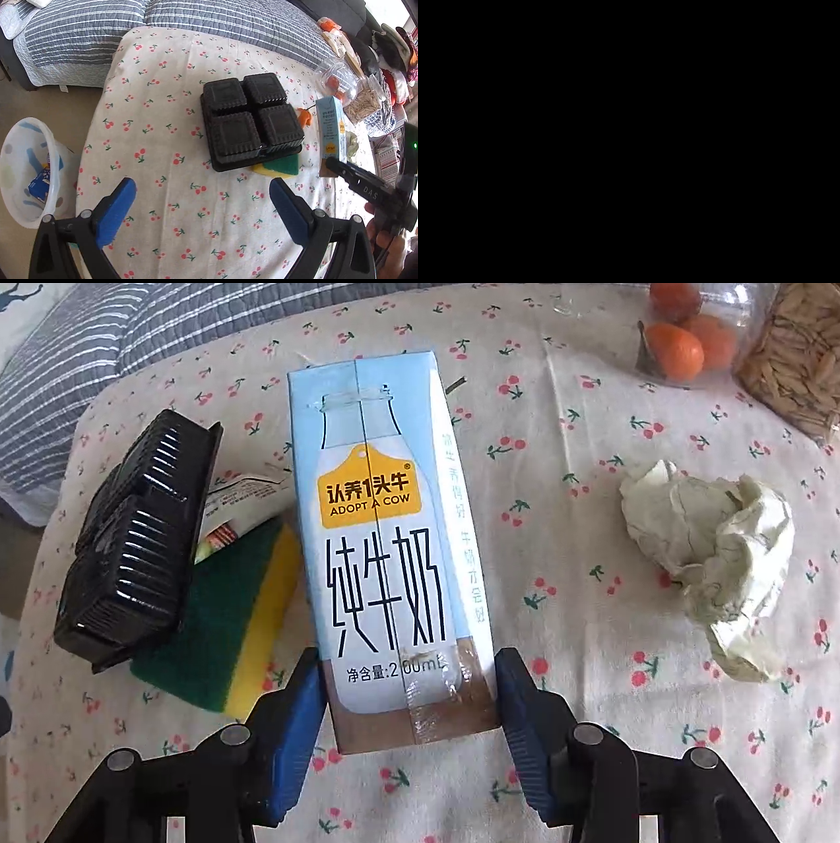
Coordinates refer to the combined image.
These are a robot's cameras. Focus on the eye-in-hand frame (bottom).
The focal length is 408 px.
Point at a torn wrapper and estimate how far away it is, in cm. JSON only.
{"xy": [241, 500], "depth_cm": 16.1}
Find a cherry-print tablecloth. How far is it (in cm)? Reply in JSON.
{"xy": [475, 829], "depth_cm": 12.7}
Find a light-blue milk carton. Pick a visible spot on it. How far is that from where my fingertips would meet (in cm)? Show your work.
Where the fingertips would meet: pixel (416, 667), depth ≈ 12.9 cm
Light-blue milk carton: pixel (383, 539), depth ≈ 10.8 cm
Ahead = object depth - fingertip depth = 10.8 - 12.9 = -2.1 cm
Right of the fingertips ≈ -0.9 cm
Down from the fingertips ≈ -4.0 cm
Straight-line distance = √(ahead² + right² + down²) = √((-2.1)² + (-0.9)² + (-4.0)²) = 4.6 cm
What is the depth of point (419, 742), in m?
0.100
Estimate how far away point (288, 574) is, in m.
0.174
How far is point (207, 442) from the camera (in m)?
0.169
